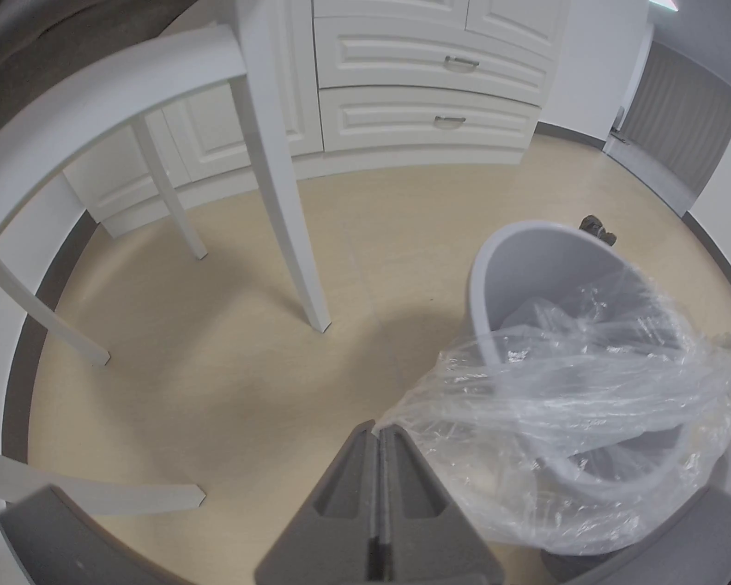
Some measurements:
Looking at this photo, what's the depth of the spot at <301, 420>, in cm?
30.5

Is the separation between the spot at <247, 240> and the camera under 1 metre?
yes

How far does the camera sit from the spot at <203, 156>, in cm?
54.0

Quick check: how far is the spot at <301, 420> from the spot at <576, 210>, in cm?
102.3

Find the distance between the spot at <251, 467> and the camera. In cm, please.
26.3

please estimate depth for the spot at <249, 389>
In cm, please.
33.1

